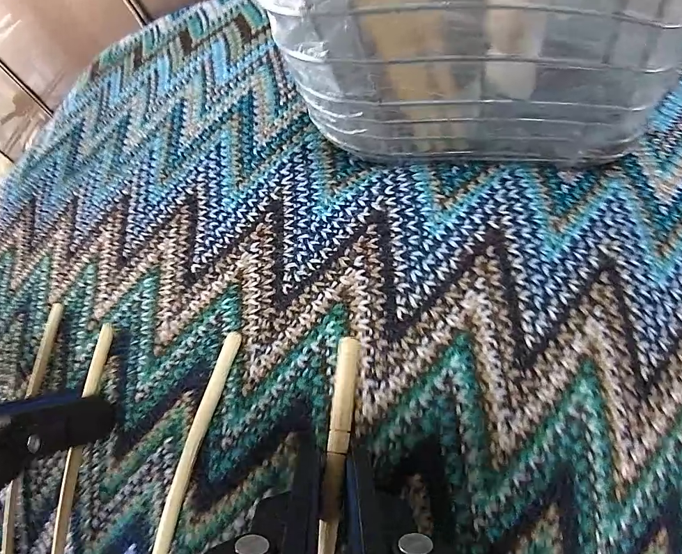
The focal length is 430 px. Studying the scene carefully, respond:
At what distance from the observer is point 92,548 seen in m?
0.114

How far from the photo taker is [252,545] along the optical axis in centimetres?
7.3

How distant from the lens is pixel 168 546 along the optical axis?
4.32 inches

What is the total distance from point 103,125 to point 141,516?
203mm

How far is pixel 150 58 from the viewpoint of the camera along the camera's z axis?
22.7cm

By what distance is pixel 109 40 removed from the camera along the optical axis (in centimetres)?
33.8

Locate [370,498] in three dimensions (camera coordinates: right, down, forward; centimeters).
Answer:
(0.7, 5.1, 9.0)

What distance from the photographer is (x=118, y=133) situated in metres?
0.202

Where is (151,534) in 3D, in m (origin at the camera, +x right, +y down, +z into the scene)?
(-0.064, 0.083, 0.113)

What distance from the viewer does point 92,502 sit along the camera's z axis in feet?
0.407

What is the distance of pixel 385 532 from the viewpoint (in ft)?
0.259

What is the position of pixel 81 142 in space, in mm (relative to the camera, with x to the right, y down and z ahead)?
(-147, -85, 209)

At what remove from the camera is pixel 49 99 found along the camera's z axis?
42.4cm

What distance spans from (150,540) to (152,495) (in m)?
0.016
